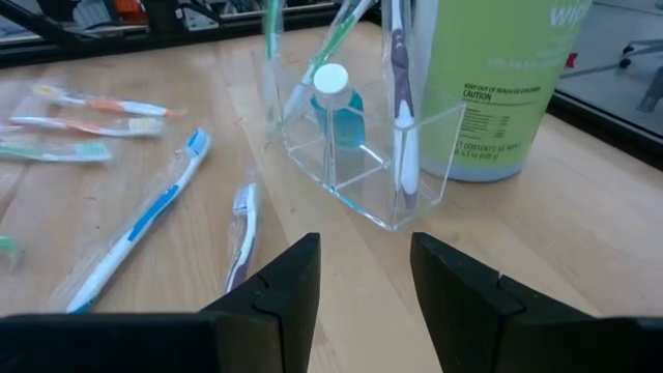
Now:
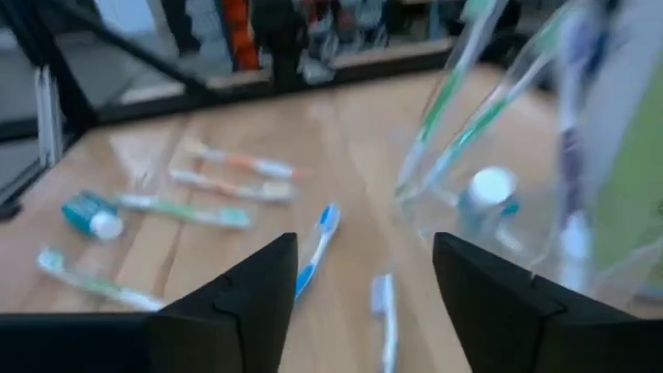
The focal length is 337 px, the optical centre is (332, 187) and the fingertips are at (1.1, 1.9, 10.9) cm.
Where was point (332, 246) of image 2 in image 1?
[200, 168]
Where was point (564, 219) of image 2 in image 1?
[396, 106]
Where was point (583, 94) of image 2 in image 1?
[411, 11]
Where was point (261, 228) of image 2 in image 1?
[126, 161]
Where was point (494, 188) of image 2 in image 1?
[331, 81]
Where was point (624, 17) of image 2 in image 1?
out of view
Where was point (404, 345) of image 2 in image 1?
[262, 239]
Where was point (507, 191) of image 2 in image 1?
[341, 83]
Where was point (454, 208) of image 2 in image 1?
[317, 124]
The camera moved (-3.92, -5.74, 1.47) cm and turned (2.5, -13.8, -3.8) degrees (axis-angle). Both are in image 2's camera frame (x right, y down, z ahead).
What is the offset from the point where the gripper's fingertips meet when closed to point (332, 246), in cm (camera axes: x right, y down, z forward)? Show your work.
Match in image 1: (200, 168)
Lens distortion: small
Without the rotation = (200, 168) rotated by (-2.5, 13.8, 3.8) degrees = (288, 178)
Parallax in y = 178 - 246 = -68 px
Pixels from centre = 178 - 187 = -9 px
Depth = (focal length * move down - pixels from centre * move ahead) / parallax = (337 * (-5.74) - (-9) * 1.47) / (-68) = (-1934.38 - (-13.23)) / (-68) = -1921.15 / (-68) = 28.3 cm
Right of the camera = (x - centre x) * depth / focal length = (332 - 332) * 28.3 / 337 = 0.0 cm
Down from the camera = (y - centre y) * depth / focal length = (246 - 187) * 28.3 / 337 = 5.0 cm
Offset = (right, down, depth) - fingertips = (0.0, 5.0, 28.3) - (1.1, 1.9, 10.9) = (-1.1, 3.1, 17.4) cm
Between the fingers? no
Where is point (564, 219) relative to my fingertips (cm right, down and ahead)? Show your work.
Match in image 1: (396, 106)
Lens distortion: small
Without the rotation = (396, 106) rotated by (-2.5, 13.8, 3.8) degrees = (490, 123)
Parallax in y = 123 - 219 = -96 px
Pixels from centre = 123 - 187 = -64 px
Depth = (focal length * move down - pixels from centre * move ahead) / parallax = (337 * (-5.74) - (-64) * 1.47) / (-96) = (-1934.38 - (-94.08)) / (-96) = -1840.3 / (-96) = 19.2 cm
Right of the camera ≈ 13.4 cm
Down from the camera ≈ 1.8 cm
Offset = (right, down, depth) - fingertips = (13.4, 1.8, 19.2) - (1.1, 1.9, 10.9) = (12.3, -0.1, 8.3) cm
Between the fingers? no
